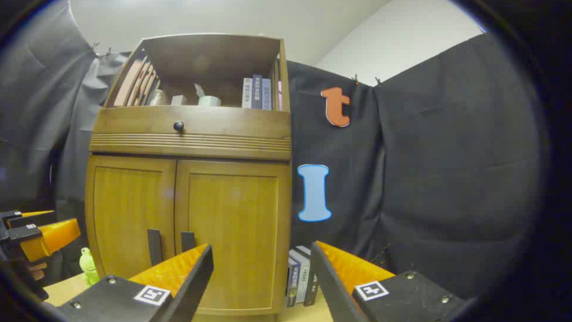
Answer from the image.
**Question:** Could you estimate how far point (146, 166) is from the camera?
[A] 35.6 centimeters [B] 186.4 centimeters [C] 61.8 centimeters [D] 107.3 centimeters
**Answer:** [A]

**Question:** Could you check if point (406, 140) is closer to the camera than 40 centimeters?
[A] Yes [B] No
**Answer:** [B]

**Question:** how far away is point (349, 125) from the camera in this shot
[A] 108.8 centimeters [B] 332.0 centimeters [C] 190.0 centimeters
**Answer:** [A]

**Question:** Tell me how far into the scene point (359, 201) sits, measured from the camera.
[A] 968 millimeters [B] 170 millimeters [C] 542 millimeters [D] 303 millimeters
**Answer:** [A]

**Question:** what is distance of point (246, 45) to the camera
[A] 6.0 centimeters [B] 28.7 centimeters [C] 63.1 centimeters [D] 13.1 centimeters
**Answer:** [C]

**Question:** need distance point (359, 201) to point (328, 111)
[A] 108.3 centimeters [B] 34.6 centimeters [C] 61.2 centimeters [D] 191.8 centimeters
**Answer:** [C]

